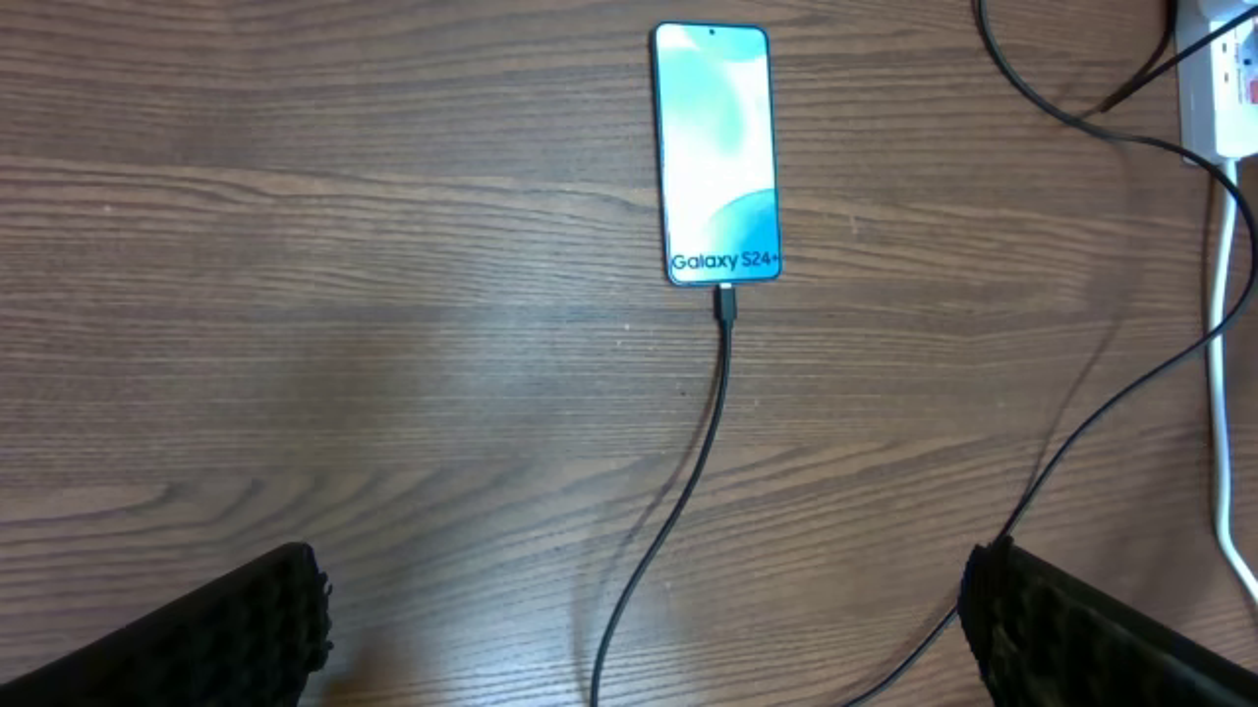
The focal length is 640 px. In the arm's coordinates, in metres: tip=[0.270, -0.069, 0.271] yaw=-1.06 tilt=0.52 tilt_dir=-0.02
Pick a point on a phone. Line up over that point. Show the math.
Phone: pixel (714, 95)
Spot straight below the gripper: (490, 407)
Gap right in the picture ≈ 0.131 m
Gap up in the picture ≈ 0.189 m
Picture right, in the arm's axes = (cos(yaw), sin(yaw)) = (cos(-1.06), sin(-1.06)) = (0.489, -0.872)
Picture up, in the arm's axes = (-sin(yaw), cos(yaw)) = (0.872, 0.489)
Move = gap right × picture right + gap up × picture up = 0.131 × (0.489, -0.872) + 0.189 × (0.872, 0.489) = (0.229, -0.022) m
Target = tip + move = (0.270, -0.069) + (0.229, -0.022) = (0.499, -0.091) m
Length of the move = √(0.229² + (-0.022)²) = 0.230 m
Already lined up (within 0.02 m)? 0.230 ≥ 0.02, so no
